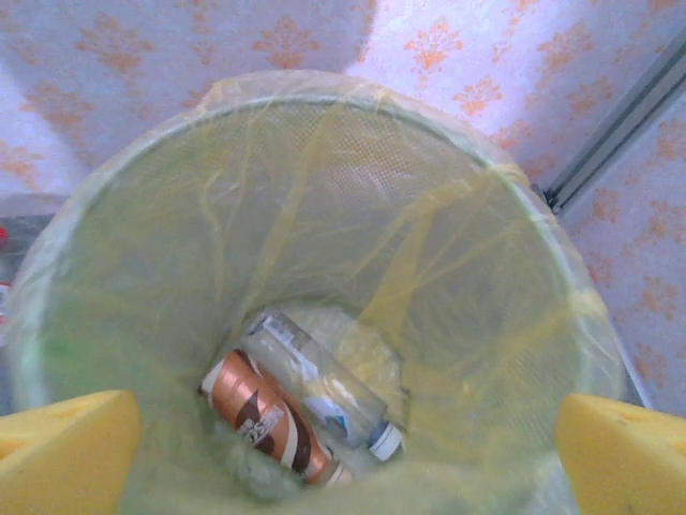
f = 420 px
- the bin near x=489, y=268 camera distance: 272 mm.
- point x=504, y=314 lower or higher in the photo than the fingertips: Higher.
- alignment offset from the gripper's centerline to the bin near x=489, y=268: 92 mm right; 55 mm down.
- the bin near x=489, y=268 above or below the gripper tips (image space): Above.
